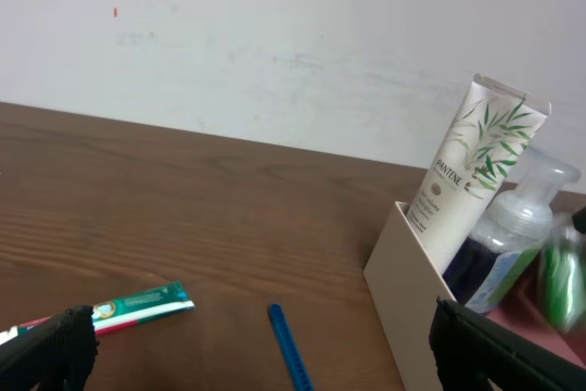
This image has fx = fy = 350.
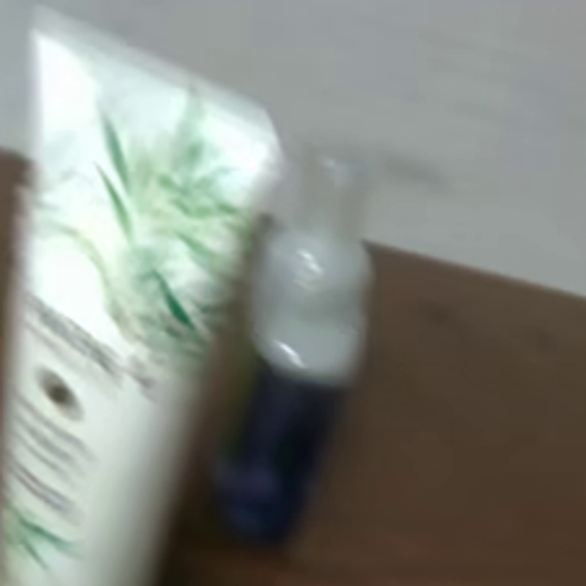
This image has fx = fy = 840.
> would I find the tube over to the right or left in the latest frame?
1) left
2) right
1
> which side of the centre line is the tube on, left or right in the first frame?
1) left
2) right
2
